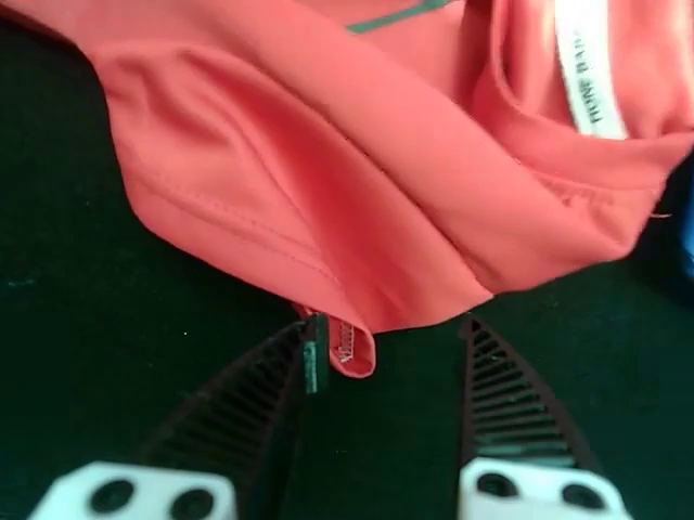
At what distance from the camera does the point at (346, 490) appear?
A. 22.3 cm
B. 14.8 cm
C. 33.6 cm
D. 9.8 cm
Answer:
A
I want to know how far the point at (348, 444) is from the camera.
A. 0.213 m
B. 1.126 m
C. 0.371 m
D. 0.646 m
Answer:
A
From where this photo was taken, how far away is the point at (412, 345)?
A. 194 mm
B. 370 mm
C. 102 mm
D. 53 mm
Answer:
A
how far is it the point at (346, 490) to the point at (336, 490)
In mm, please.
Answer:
4 mm
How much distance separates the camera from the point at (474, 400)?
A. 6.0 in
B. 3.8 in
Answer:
B
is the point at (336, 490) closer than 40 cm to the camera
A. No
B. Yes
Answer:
B
